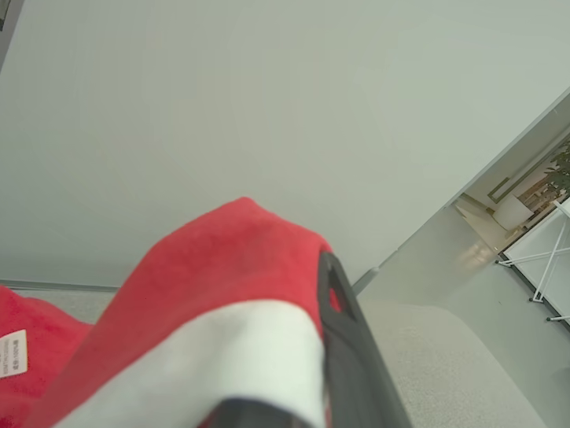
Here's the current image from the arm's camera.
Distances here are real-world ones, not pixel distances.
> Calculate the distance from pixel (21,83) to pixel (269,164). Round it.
Looks like 15in.
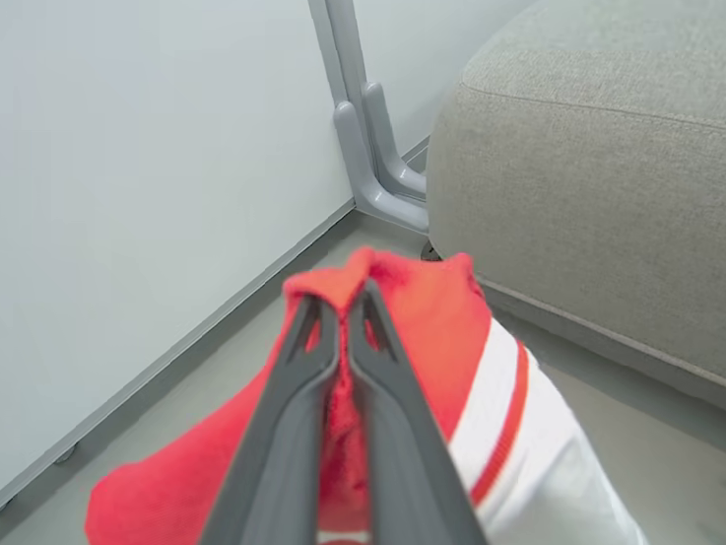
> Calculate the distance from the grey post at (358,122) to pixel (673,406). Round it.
Looks like 21in.
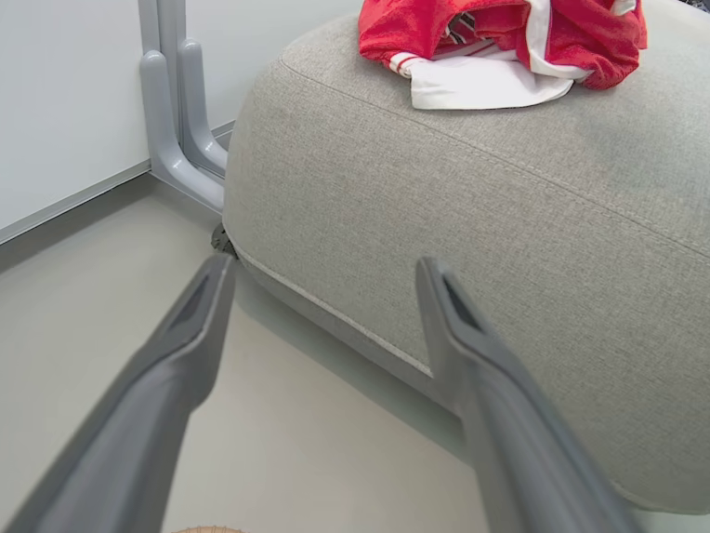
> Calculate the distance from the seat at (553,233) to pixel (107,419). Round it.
Looks like 13in.
